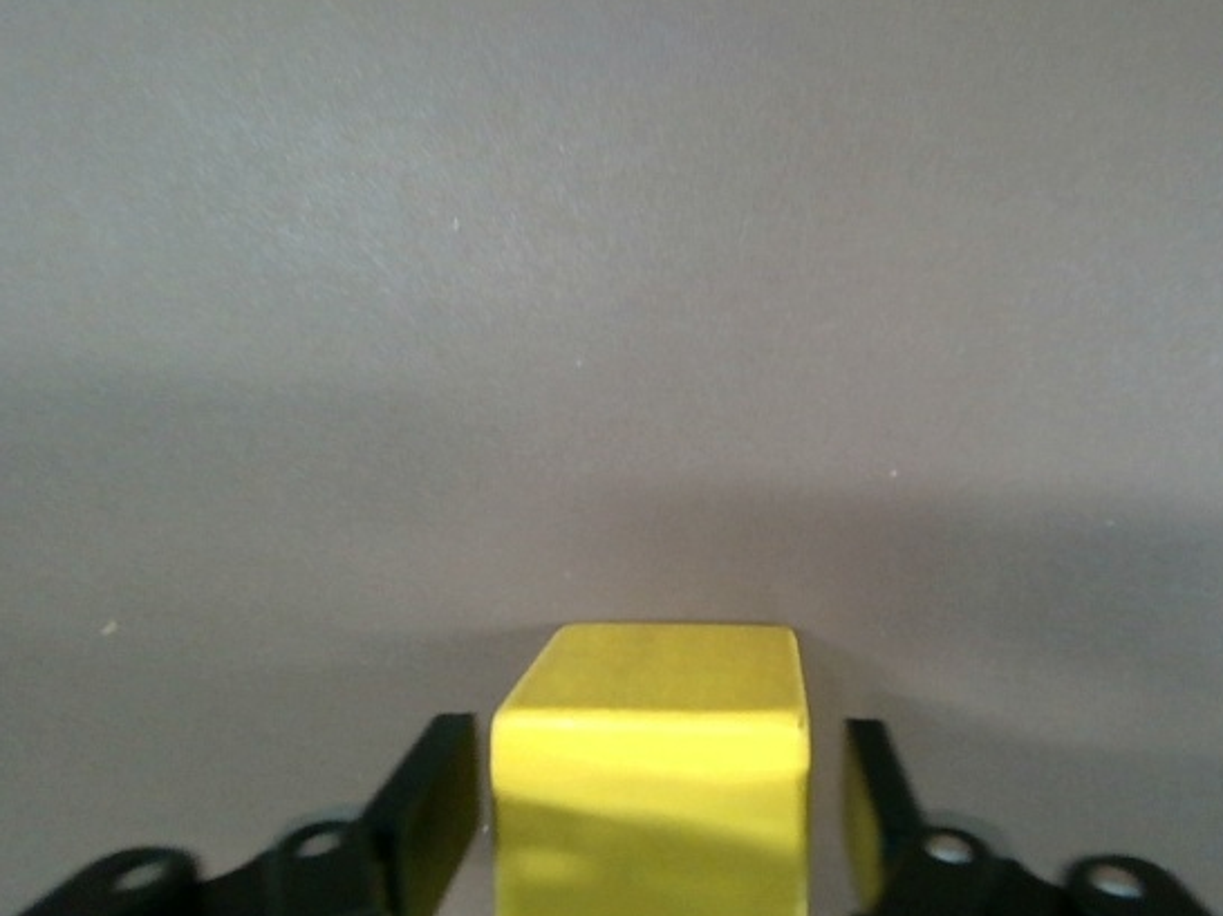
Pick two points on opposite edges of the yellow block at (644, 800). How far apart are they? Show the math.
True size ≈ 4.8 cm
Endpoints: (496, 800), (807, 800)
Apparent size = 807 - 496 = 311 px
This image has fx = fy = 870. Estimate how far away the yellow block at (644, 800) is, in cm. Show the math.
Distance = focal length · true size / apparent size = 870 · 4.8 / 311 = 13.4 cm
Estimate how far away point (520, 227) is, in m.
0.18
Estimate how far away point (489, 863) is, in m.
0.19
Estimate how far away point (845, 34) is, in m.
0.17
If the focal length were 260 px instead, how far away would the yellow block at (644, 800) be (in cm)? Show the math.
Distance = focal length · true size / apparent size = 260 · 4.8 / 311 = 4.0 cm
